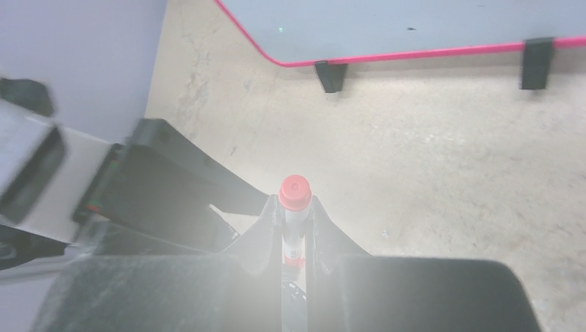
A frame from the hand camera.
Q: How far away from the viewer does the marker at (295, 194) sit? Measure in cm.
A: 10.0 centimeters
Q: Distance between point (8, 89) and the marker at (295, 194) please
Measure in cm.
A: 12.5 centimeters
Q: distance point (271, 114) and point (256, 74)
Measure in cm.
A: 6.2 centimeters
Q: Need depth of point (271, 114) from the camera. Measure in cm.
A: 35.0 centimeters
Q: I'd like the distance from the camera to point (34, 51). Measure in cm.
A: 49.8 centimeters
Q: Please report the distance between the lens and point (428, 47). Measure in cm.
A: 20.0 centimeters
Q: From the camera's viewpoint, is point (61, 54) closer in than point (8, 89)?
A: No
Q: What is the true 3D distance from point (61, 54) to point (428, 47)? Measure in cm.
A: 61.0 centimeters
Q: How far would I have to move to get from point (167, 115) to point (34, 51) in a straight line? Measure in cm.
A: 23.2 centimeters
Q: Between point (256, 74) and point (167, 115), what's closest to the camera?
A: Point (256, 74)
